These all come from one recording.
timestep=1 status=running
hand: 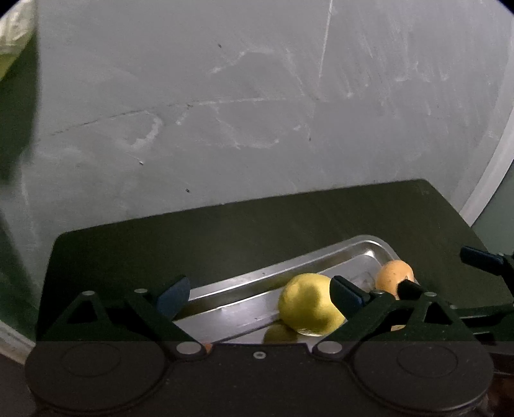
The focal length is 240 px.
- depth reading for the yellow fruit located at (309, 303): 0.159m
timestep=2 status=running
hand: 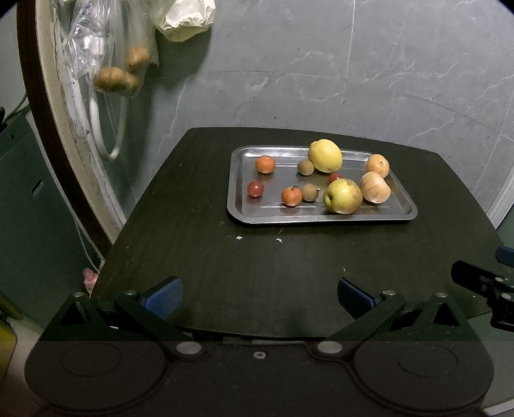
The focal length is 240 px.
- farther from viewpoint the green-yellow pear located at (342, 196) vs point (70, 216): point (70, 216)
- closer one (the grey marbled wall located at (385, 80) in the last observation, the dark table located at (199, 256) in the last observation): the dark table
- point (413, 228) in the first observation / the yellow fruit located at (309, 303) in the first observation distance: 0.236m
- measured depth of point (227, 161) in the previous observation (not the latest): 0.256m
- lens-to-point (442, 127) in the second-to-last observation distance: 0.326m
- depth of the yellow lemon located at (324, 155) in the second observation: 0.371m
